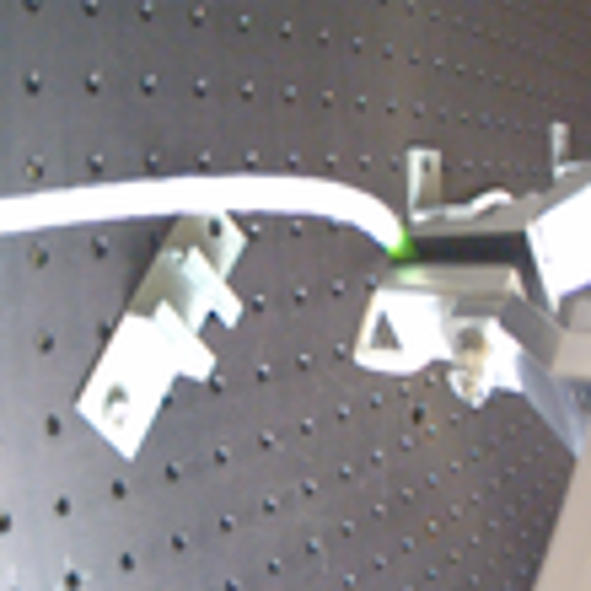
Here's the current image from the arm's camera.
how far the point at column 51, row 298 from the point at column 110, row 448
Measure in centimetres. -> 5.2 centimetres
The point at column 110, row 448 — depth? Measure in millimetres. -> 217 millimetres
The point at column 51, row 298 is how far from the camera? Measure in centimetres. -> 20.1 centimetres
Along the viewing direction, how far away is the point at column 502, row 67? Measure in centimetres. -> 39.8 centimetres
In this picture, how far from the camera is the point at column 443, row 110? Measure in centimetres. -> 35.1 centimetres
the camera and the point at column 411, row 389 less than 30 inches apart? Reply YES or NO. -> YES
